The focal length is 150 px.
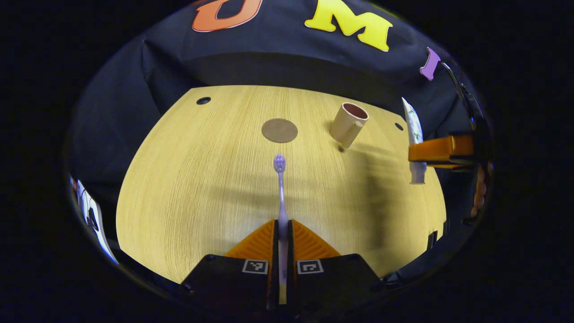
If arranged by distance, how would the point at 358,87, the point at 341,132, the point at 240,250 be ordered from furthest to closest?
the point at 358,87, the point at 341,132, the point at 240,250

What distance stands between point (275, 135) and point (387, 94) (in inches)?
22.99

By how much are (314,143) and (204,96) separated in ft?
1.49

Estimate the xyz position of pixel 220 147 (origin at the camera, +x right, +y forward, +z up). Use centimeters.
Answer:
(-14.7, 29.7, 4.4)

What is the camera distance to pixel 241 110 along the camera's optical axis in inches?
15.05

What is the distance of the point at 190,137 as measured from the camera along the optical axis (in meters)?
0.30

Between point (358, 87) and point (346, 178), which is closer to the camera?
point (346, 178)

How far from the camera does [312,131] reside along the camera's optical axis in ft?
1.19

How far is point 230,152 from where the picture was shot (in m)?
0.29

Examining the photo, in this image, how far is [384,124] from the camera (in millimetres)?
458

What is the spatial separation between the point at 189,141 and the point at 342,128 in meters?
0.38

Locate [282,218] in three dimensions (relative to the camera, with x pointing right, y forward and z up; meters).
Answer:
(-0.005, 0.144, -0.065)

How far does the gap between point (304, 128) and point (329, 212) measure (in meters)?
0.25

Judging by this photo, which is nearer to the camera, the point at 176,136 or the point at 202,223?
the point at 202,223

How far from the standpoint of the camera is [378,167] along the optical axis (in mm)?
322

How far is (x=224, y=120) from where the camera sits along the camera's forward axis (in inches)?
13.66

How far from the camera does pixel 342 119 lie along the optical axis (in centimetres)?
30.2

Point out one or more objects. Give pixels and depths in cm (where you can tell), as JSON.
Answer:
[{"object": "lilac toothbrush", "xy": [280, 188]}, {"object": "light wooden desk", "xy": [202, 179], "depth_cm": 24.8}, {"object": "beige cup", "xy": [346, 123], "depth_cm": 29.7}, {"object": "toothpaste tube", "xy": [413, 130]}, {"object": "round brown coaster", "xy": [279, 130], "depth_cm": 34.7}]
